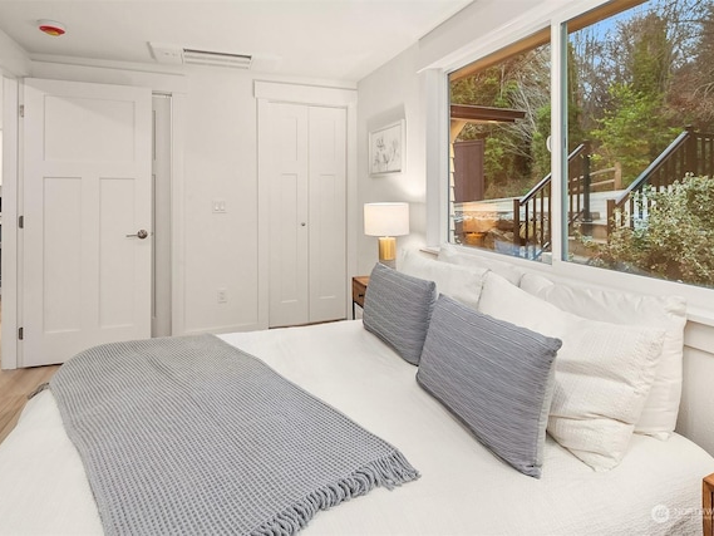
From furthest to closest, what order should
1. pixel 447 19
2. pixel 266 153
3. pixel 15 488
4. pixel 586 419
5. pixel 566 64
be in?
pixel 266 153 > pixel 447 19 > pixel 566 64 > pixel 586 419 > pixel 15 488

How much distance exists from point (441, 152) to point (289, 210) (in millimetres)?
1654

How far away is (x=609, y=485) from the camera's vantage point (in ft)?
3.95

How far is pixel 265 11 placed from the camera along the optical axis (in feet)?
9.15

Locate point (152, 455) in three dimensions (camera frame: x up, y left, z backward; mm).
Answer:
(-482, 528, -1218)

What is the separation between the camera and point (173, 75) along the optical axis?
3.81 metres

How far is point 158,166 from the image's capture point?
12.8 ft

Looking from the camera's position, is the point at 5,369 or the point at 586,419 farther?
the point at 5,369

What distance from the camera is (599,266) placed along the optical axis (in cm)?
210

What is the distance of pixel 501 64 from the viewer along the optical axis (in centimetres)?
273

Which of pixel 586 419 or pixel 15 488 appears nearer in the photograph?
pixel 15 488

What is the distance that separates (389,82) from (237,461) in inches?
128

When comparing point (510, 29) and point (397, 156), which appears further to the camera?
point (397, 156)

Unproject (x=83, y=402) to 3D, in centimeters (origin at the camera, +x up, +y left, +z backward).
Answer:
(-44, 89, -153)

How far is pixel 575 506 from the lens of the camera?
1.13 m

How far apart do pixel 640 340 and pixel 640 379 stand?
104mm

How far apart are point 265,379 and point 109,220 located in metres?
2.54

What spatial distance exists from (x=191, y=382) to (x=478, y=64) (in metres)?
2.41

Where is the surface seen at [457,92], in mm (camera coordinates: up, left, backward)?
(1133, -645, -3109)

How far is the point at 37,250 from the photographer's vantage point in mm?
3437

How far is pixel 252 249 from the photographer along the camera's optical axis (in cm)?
419

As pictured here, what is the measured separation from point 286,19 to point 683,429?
2.84 metres

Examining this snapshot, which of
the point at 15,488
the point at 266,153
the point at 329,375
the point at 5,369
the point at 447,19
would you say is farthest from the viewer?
the point at 266,153
